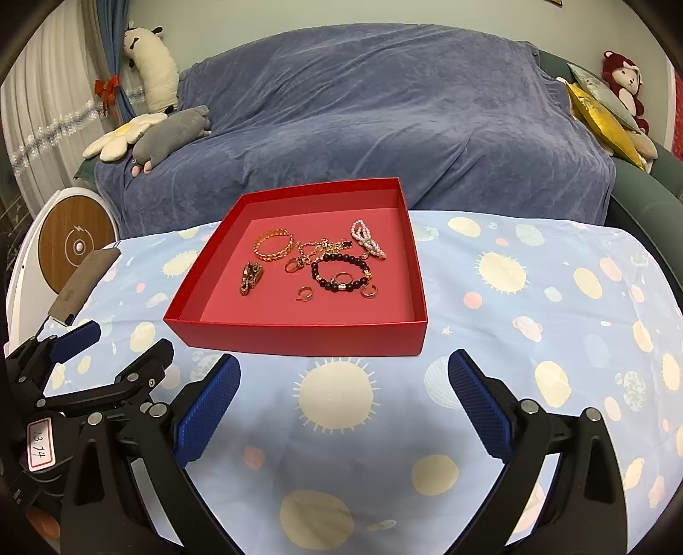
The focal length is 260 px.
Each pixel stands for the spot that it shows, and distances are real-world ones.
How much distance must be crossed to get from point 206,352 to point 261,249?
161 mm

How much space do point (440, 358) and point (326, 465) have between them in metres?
0.129

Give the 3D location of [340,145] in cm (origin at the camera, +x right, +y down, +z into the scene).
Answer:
(-0.5, -38.5, 70.4)

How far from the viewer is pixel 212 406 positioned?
80 millimetres

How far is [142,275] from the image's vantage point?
0.344m

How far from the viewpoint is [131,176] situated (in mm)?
862

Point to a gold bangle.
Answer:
[273, 248]

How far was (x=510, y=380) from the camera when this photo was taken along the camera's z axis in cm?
17.8

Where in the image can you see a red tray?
(299, 337)

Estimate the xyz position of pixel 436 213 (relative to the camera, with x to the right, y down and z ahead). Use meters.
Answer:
(0.139, -0.094, 0.362)

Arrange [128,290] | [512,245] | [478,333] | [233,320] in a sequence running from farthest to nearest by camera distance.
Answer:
1. [128,290]
2. [512,245]
3. [233,320]
4. [478,333]

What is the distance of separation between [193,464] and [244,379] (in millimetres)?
97

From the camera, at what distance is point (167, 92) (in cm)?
108.6

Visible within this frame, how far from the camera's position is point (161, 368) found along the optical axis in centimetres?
11.8

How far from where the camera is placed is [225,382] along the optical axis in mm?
94

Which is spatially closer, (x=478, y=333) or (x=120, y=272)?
(x=478, y=333)

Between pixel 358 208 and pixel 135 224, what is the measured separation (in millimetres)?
1105

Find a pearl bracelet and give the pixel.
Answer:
[368, 240]

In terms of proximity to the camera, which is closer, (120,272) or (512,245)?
(512,245)

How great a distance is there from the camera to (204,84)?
3.426 feet

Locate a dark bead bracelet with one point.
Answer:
(342, 273)

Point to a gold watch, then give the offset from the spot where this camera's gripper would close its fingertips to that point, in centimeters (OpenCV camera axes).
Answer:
(251, 278), offset (-10.6, -3.5, 16.4)
